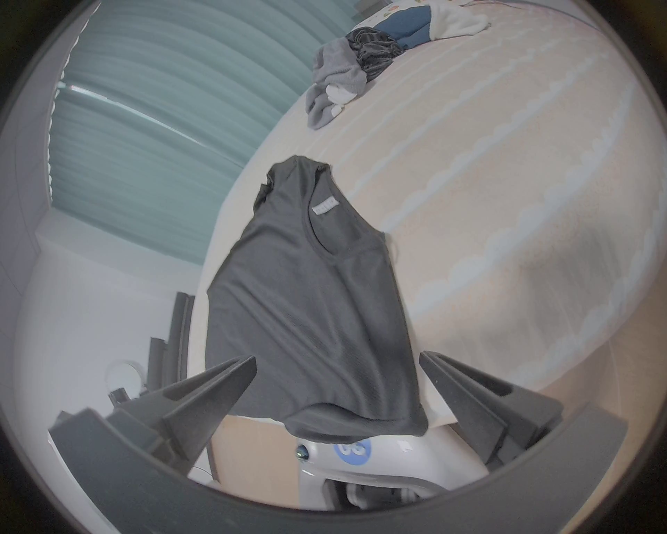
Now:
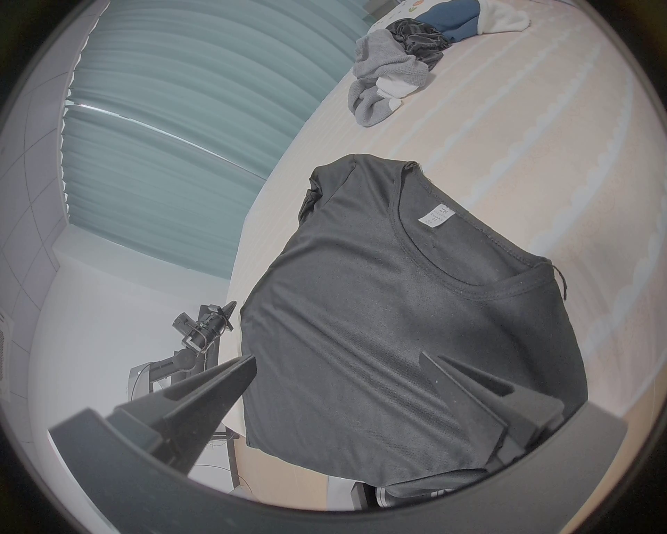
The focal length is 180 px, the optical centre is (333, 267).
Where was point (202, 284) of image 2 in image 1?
[179, 271]
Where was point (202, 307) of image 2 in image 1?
[179, 293]
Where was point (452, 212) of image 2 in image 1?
[337, 202]
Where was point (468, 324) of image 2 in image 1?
[329, 284]
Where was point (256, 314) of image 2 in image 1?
[219, 291]
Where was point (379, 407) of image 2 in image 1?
[278, 349]
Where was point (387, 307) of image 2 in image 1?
[290, 274]
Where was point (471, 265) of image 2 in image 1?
[337, 241]
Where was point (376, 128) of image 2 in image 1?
[320, 131]
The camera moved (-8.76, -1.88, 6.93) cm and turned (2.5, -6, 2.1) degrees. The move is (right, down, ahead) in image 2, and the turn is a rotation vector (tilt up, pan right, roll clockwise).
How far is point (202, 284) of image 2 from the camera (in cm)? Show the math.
In image 1: (179, 271)
Lens distortion: too large to triangulate
Estimated depth: about 212.8 cm
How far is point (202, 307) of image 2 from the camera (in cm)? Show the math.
In image 1: (179, 293)
Lens distortion: too large to triangulate
Estimated depth: about 197.0 cm
